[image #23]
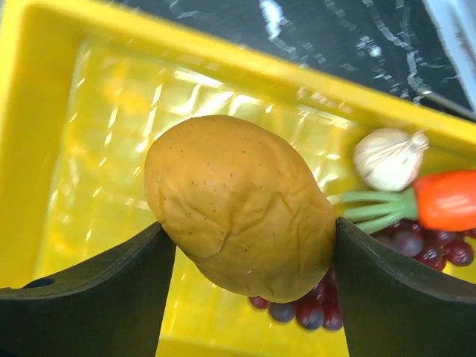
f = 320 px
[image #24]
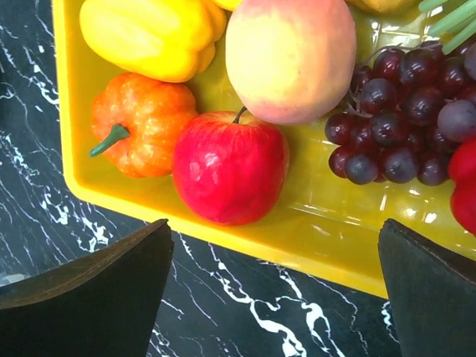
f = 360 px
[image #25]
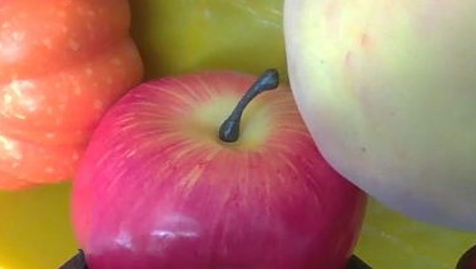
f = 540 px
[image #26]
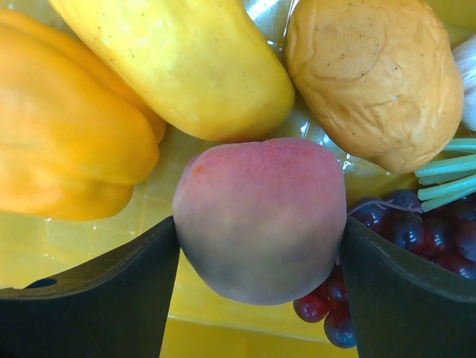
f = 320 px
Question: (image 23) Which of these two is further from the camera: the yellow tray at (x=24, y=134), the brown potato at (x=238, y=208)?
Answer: Of the yellow tray at (x=24, y=134) and the brown potato at (x=238, y=208), the one farther from the camera is the yellow tray.

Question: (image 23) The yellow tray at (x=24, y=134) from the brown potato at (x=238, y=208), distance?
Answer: Between the yellow tray at (x=24, y=134) and the brown potato at (x=238, y=208), the distance is 0.168 m.

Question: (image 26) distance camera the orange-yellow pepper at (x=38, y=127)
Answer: Seen from the camera, the orange-yellow pepper at (x=38, y=127) lies at a depth of 0.115 m.

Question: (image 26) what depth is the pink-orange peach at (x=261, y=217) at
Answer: The range from the camera to the pink-orange peach at (x=261, y=217) is 0.109 m.

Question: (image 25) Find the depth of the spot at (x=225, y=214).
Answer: In camera coordinates, the spot at (x=225, y=214) has a depth of 0.111 m.

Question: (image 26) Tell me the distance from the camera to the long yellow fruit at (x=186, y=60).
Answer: From the lens, the long yellow fruit at (x=186, y=60) is about 0.119 m away.

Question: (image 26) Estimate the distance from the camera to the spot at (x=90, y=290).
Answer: Measured from the camera, the spot at (x=90, y=290) is 0.073 m away.

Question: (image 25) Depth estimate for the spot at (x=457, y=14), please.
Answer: Along the camera's viewing axis, the spot at (x=457, y=14) is 0.073 m out.

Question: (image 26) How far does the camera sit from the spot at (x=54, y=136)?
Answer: Looking through the camera, the spot at (x=54, y=136) is about 0.117 m away.

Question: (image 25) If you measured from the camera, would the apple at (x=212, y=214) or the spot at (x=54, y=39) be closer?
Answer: Looking at the apple at (x=212, y=214) and the spot at (x=54, y=39), what sits nearer the lens is the apple at (x=212, y=214).

